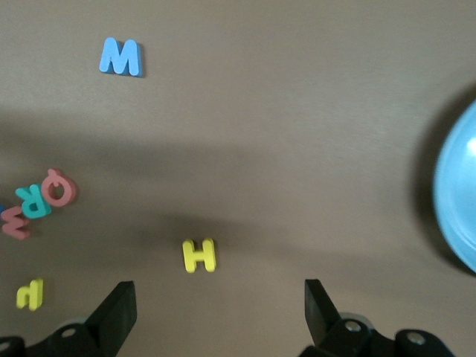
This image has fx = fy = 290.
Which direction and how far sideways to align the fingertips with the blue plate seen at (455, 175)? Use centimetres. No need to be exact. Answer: 20 centimetres right.
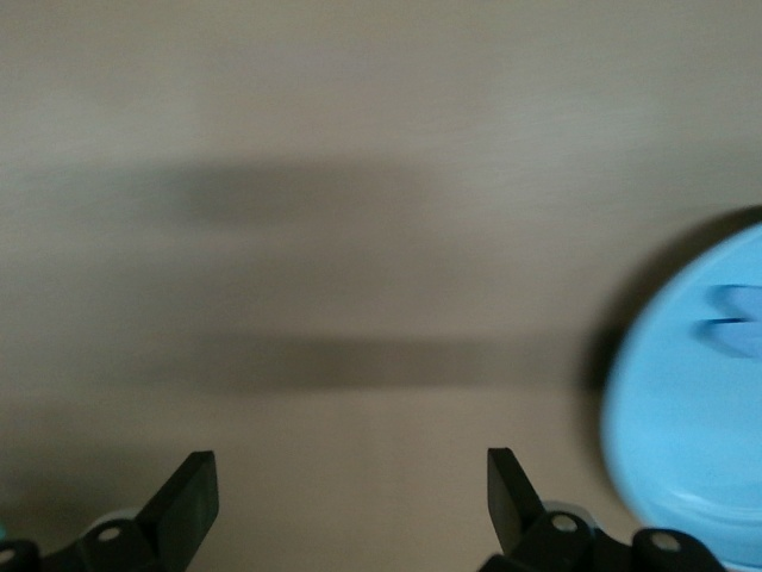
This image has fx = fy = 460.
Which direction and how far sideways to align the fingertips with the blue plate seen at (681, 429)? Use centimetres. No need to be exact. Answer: 17 centimetres right.
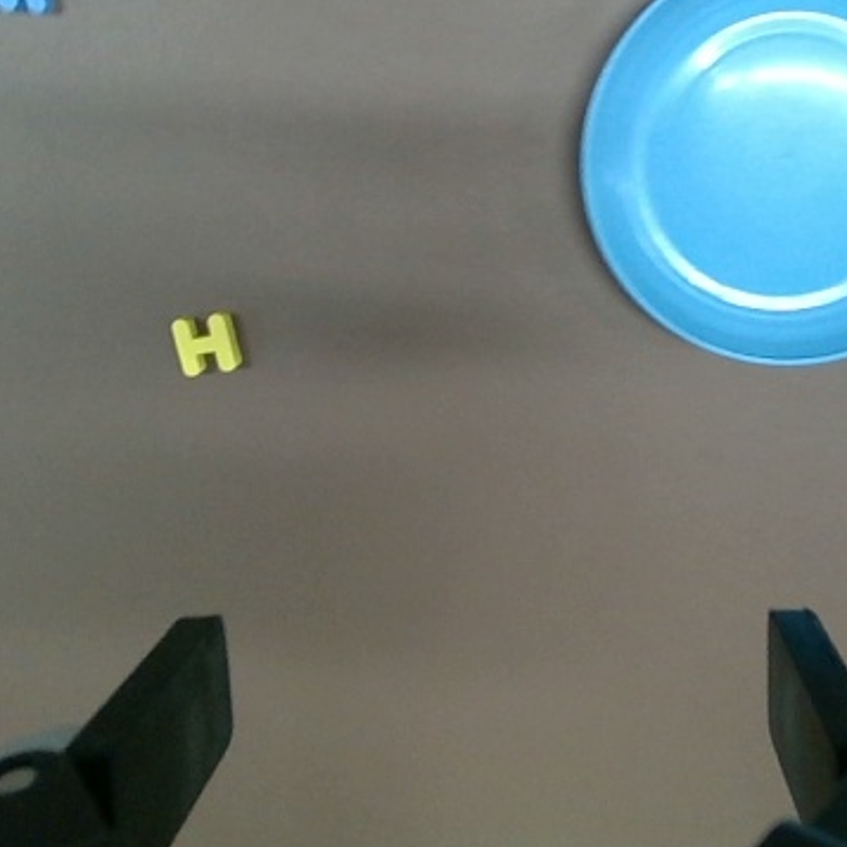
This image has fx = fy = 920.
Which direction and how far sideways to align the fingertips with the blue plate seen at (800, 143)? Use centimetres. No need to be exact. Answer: 13 centimetres right.
